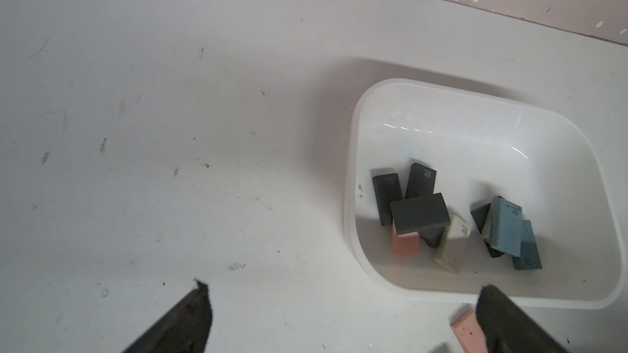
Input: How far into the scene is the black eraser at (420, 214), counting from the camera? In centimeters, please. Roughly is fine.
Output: The black eraser at (420, 214) sits about 23 centimeters away.
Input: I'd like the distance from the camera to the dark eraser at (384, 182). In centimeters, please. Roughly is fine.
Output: 27 centimeters or so.
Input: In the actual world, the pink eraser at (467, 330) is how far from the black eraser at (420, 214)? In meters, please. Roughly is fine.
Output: roughly 0.11 meters
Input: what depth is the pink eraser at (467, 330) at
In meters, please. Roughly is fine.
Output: Close to 0.24 meters.
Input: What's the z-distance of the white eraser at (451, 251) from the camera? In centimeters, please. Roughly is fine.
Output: Depth: 26 centimeters.
